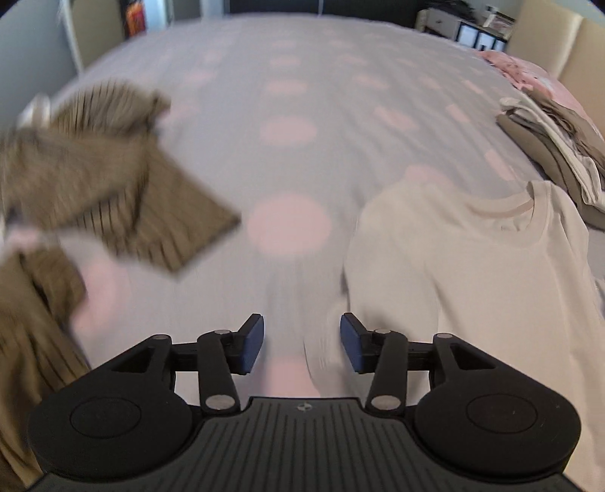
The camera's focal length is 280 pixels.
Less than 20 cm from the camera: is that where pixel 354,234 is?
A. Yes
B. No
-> B
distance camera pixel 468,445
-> 4 cm
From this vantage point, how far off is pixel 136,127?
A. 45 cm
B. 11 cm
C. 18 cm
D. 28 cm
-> D
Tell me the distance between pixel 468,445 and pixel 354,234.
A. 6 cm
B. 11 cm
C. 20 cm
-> C
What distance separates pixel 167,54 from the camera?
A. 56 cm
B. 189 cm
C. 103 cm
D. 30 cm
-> A
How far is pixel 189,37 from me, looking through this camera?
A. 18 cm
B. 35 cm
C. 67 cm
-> C
